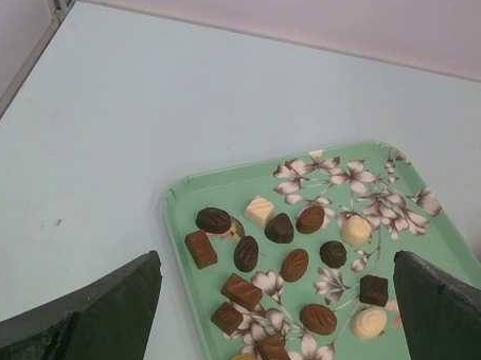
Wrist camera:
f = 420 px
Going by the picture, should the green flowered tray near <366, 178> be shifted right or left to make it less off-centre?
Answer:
Left.
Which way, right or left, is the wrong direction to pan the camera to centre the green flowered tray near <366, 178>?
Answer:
Left.
